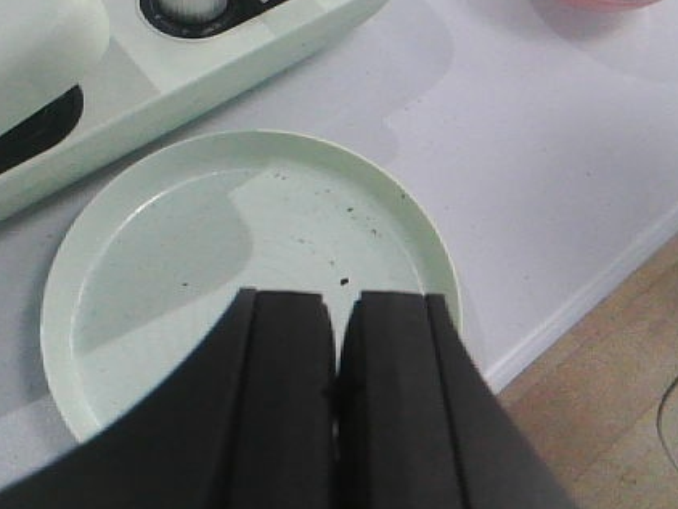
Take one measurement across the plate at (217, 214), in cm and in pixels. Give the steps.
True size ~ 18.0 cm
Edges: (42, 318), (415, 203)
Apparent size = sqrt((415 - 42)**2 + (318 - 203)**2) = 390 px
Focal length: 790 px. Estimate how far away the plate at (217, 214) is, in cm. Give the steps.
Depth = focal length * true size / apparent size = 790 * 18.0 / 390 = 36.5 cm
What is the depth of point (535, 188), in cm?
43.1
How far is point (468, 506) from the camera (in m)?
0.07
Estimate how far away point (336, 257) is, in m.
0.39
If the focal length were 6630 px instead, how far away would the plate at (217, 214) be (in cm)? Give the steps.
Depth = focal length * true size / apparent size = 6630 * 18.0 / 390 = 306.0 cm
